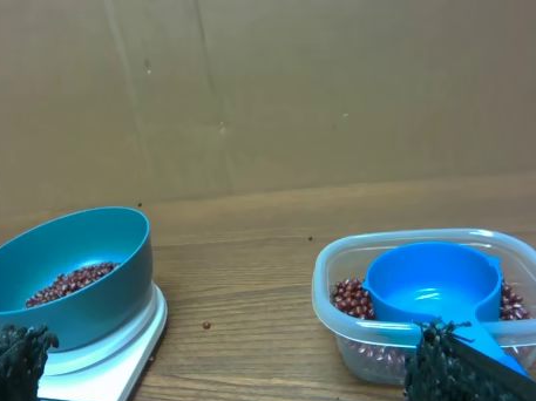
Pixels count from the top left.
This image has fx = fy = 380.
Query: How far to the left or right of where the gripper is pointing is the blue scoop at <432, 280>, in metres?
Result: right 0.160 m
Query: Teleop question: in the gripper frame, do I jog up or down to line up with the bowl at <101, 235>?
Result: down
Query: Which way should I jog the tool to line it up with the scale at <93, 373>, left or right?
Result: left
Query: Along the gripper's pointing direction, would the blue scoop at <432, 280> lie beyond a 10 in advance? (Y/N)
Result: N
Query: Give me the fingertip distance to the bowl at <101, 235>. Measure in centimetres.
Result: approx. 36.1 cm
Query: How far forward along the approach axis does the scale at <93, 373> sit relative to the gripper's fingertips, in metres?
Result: approx. 0.154 m
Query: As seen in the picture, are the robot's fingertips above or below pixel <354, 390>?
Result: above
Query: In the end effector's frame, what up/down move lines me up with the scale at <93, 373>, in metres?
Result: down 0.180 m
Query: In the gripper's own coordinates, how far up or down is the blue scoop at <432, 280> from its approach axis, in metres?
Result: down 0.108 m
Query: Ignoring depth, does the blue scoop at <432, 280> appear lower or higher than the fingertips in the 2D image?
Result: higher
